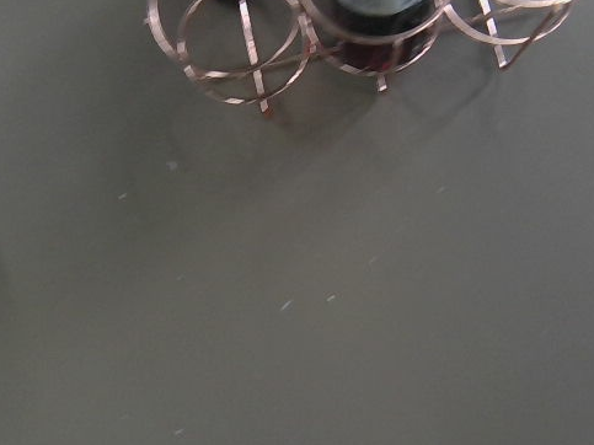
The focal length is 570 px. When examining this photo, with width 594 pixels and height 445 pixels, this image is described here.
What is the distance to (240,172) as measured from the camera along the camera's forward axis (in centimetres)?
41.9

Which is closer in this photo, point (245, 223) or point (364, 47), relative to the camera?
point (364, 47)

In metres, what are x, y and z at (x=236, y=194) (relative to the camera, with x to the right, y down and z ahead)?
(-0.044, -0.020, 0.418)

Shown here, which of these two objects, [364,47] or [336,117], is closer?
[364,47]

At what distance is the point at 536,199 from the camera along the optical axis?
0.41 m

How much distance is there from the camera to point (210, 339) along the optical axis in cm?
41.3

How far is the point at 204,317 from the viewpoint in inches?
16.30

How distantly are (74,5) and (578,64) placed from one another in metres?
0.38

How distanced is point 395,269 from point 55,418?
268 millimetres

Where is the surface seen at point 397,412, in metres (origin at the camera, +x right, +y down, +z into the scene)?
(0.070, 0.132, 0.403)

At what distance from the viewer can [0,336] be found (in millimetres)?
421

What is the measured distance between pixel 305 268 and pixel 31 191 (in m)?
0.21

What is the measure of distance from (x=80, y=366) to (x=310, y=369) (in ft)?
0.55

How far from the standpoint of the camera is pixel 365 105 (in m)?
0.42

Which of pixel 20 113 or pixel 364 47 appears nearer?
pixel 364 47

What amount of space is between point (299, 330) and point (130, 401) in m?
0.13

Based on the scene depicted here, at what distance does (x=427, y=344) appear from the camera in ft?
1.33

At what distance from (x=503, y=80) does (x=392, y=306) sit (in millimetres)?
181

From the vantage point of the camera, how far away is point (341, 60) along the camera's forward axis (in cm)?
40.2

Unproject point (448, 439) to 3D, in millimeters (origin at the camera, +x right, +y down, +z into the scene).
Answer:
(104, 149, 401)

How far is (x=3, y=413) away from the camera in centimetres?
41.8
